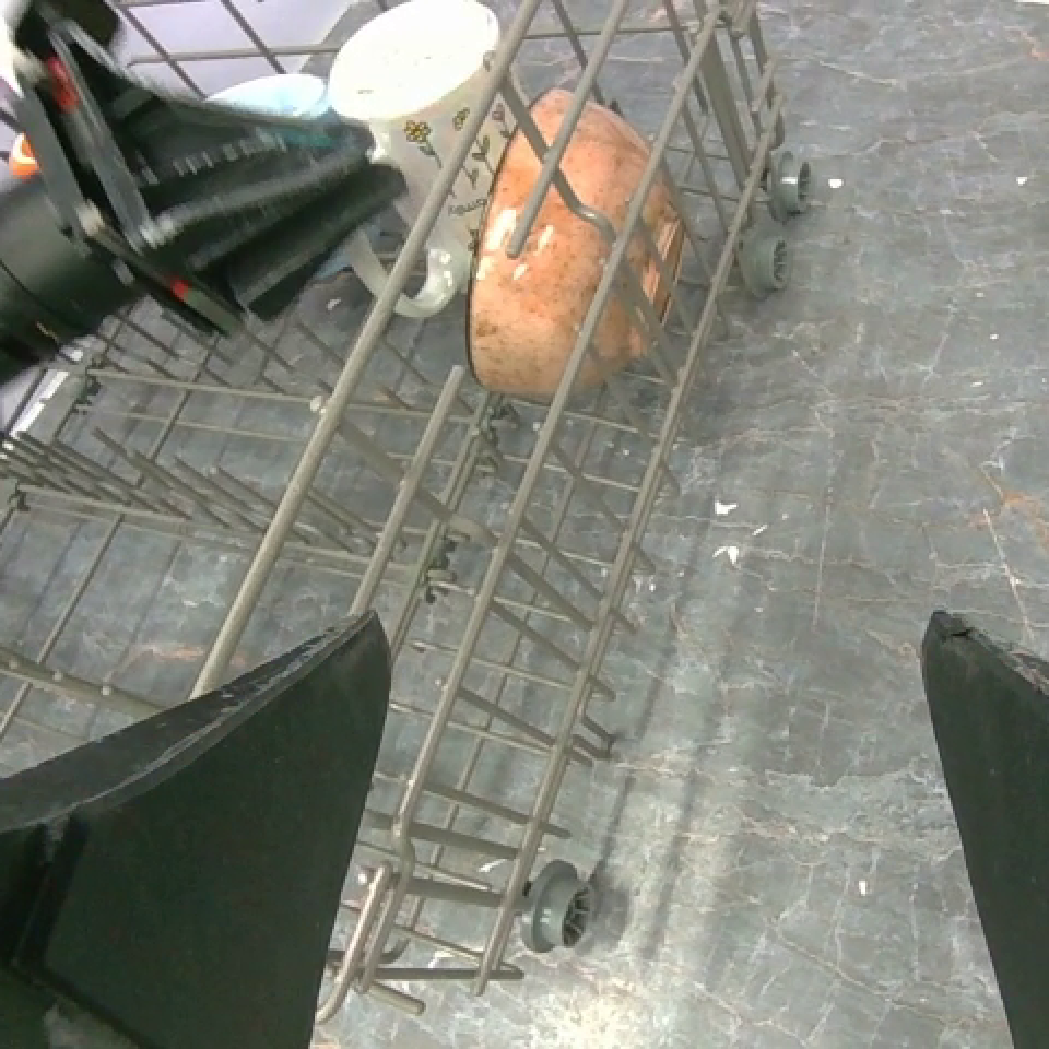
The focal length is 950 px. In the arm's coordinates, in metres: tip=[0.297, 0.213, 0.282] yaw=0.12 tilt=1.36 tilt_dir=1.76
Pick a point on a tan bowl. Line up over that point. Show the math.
Tan bowl: at (529, 289)
Where the gripper would land: (859, 855)
Gap right in the image: about -0.089 m
Gap up in the image: about 0.188 m
Image right, in the arm's axes = (cos(yaw), sin(yaw)) = (cos(0.12), sin(0.12)) = (0.993, 0.120)
Image up, in the arm's axes = (-sin(yaw), cos(yaw)) = (-0.120, 0.993)
Move = gap right * image right + gap up * image up = -0.089 * (0.993, 0.120) + 0.188 * (-0.120, 0.993) = (-0.111, 0.176) m
Target = tip + move = (0.297, 0.213) + (-0.111, 0.176) = (0.186, 0.389) m
Length of the move = sqrt((-0.111)^2 + 0.176^2) = 0.208 m
Already lined up (within 0.02 m)? 0.208 >= 0.02, so no
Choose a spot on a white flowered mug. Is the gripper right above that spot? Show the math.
White flowered mug: at (407, 81)
Where the gripper would land: (859, 855)
Gap right in the image: about -0.153 m
Gap up in the image: about 0.316 m
Image right, in the arm's axes = (cos(yaw), sin(yaw)) = (cos(0.12), sin(0.12)) = (0.993, 0.120)
Image up, in the arm's axes = (-sin(yaw), cos(yaw)) = (-0.120, 0.993)
Move = gap right * image right + gap up * image up = -0.153 * (0.993, 0.120) + 0.316 * (-0.120, 0.993) = (-0.190, 0.295) m
Target = tip + move = (0.297, 0.213) + (-0.190, 0.295) = (0.107, 0.508) m
Length of the move = sqrt((-0.190)^2 + 0.295^2) = 0.351 m
Lined up (within 0.02 m)? 0.351 >= 0.02, so no
